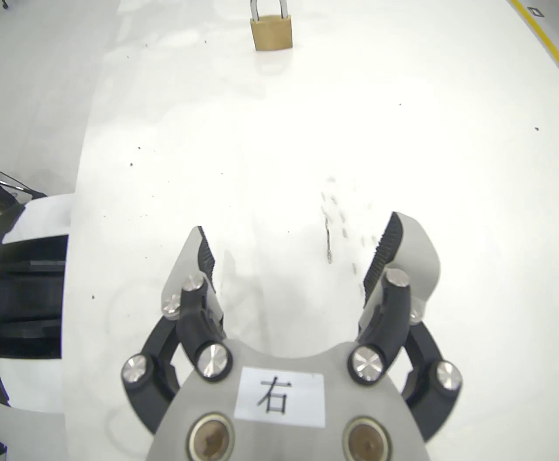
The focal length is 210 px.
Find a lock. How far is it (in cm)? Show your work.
Location: (272, 33)
Endpoints: (250, 26), (291, 23)
Apparent size = √((291 - 250)² + (26 - 23)²) = 41 px
Actual size ≈ 4.4 cm
Depth = focal length · actual size / apparent size = 210 · 4.4 / 41 = 22.5 cm
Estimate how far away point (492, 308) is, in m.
0.150
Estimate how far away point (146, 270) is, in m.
0.184
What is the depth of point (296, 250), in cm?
17.4
